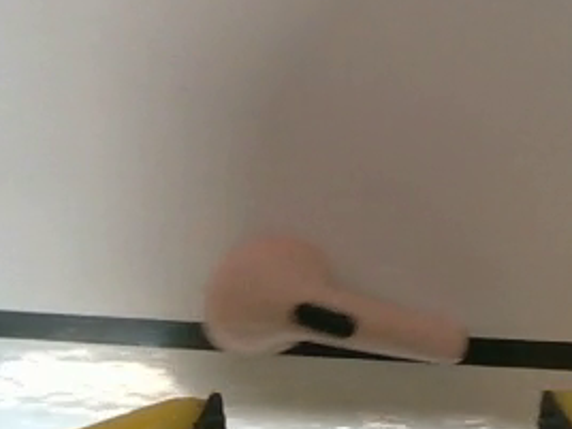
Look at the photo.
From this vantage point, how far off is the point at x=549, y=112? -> ~10.4 cm
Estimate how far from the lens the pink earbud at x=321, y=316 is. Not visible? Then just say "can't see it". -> ~11.2 cm
